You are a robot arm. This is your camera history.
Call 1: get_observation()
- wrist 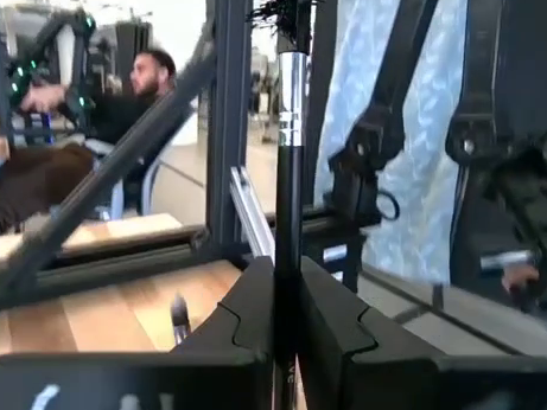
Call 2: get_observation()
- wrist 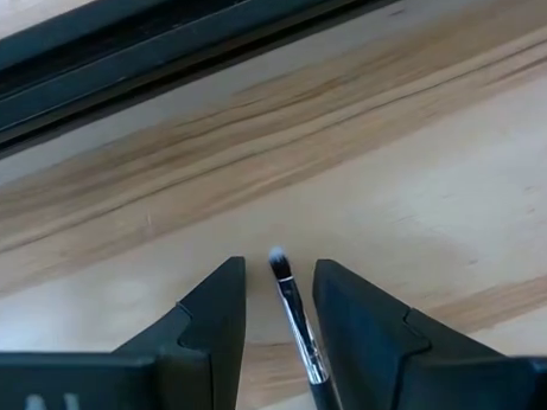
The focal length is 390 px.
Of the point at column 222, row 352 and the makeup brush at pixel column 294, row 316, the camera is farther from the makeup brush at pixel column 294, row 316.
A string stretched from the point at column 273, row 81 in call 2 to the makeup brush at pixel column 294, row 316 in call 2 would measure 0.06 m.
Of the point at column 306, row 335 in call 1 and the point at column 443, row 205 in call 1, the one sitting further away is the point at column 443, row 205 in call 1.
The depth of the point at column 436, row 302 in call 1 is 1.98 m.
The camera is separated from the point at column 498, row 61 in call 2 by 0.10 m.
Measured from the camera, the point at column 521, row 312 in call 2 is 0.11 m away.
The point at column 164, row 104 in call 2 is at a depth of 0.10 m.
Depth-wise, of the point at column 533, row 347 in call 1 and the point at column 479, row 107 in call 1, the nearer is the point at column 479, row 107 in call 1.
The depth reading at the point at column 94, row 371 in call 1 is 0.03 m.
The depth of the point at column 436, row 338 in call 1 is 1.69 m.
